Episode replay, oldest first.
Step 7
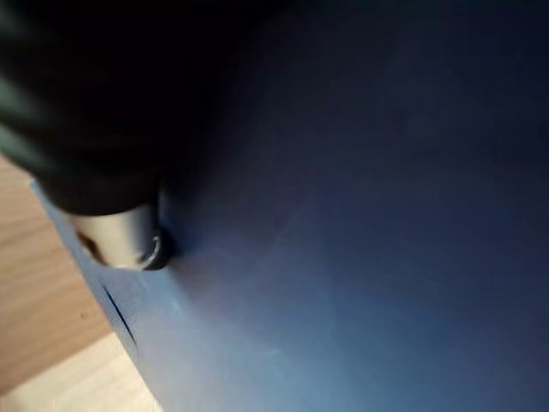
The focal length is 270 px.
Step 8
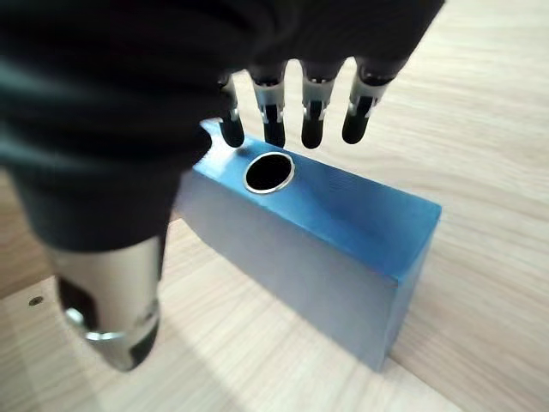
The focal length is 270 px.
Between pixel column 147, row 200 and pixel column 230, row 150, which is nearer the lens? pixel column 147, row 200
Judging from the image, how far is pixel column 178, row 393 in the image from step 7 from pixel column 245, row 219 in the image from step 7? 14.2 centimetres
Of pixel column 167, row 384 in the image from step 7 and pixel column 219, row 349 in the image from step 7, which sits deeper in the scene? pixel column 167, row 384 in the image from step 7
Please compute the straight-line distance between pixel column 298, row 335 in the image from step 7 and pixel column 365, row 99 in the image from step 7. 5.9 centimetres
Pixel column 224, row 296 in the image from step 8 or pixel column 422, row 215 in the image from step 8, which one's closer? pixel column 422, row 215 in the image from step 8
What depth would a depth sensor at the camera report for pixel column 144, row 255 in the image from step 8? 8.3 centimetres
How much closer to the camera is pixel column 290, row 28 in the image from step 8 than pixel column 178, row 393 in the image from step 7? 9.5 centimetres
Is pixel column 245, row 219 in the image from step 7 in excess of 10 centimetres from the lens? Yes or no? no
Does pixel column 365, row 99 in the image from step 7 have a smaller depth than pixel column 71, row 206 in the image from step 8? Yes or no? yes
